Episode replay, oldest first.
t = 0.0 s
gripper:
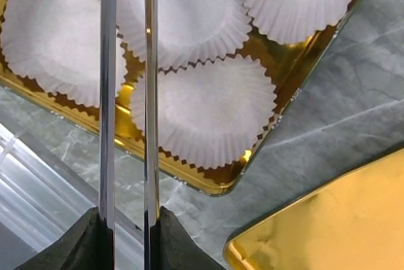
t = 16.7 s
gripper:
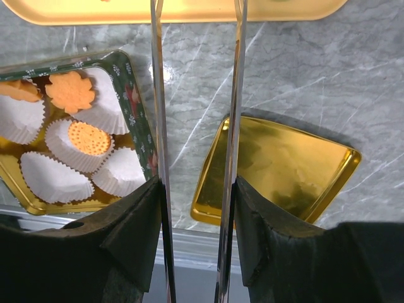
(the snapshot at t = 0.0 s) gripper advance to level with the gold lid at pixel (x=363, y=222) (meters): 0.067
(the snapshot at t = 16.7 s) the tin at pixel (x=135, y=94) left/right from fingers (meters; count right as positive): -0.070
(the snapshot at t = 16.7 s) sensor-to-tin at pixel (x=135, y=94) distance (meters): 0.259
